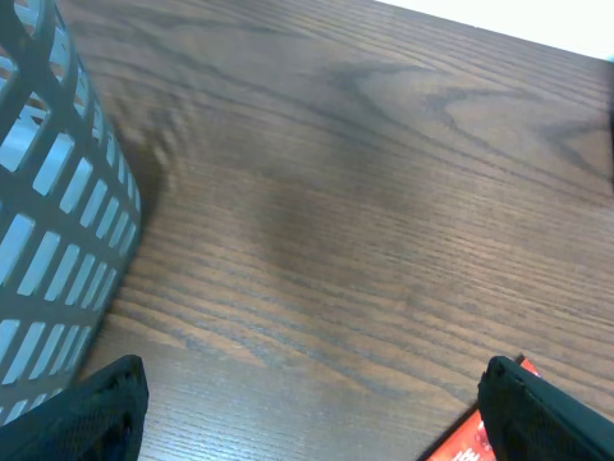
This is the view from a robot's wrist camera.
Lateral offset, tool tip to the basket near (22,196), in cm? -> 10.0 cm to the left
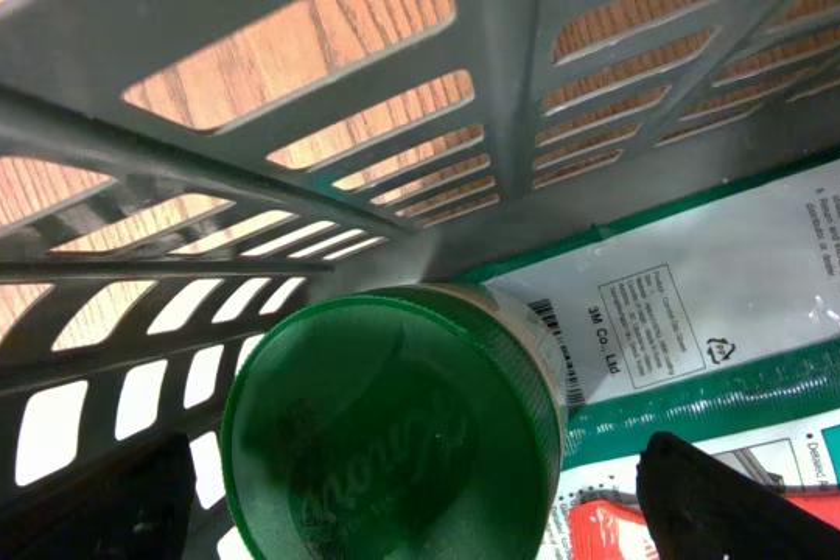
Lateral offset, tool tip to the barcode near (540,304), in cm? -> 4.2 cm to the right
